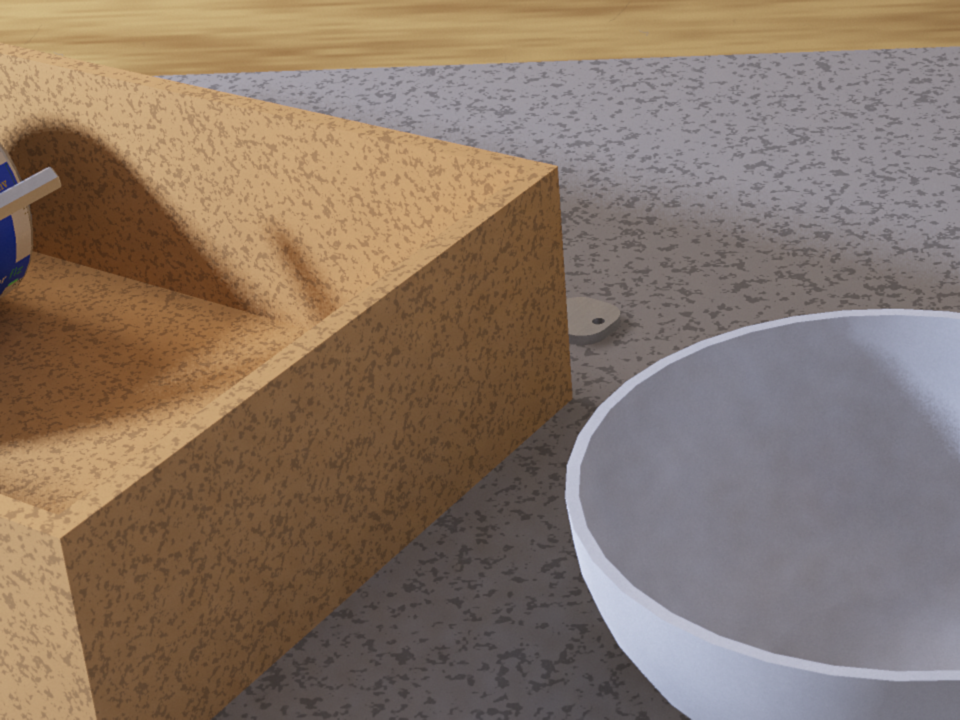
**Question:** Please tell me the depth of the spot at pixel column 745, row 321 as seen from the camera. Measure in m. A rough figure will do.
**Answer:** 0.70

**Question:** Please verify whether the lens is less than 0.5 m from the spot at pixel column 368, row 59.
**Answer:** No

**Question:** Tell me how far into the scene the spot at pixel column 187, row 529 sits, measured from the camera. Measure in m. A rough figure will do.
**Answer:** 0.53

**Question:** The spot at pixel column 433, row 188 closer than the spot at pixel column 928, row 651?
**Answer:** No

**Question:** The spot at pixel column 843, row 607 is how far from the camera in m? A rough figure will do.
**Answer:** 0.57

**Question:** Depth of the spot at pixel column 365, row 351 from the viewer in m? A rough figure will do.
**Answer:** 0.57

